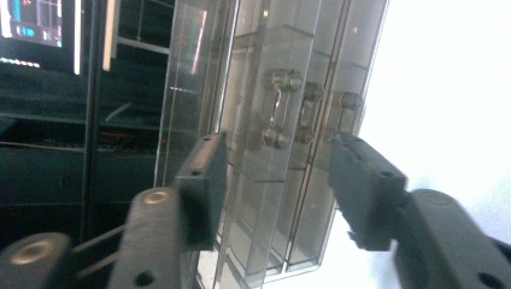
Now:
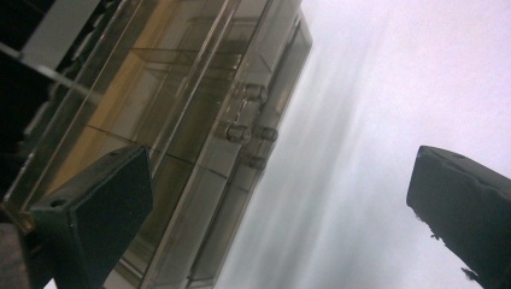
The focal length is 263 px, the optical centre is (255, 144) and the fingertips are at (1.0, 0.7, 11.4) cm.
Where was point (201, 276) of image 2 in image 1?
[301, 259]
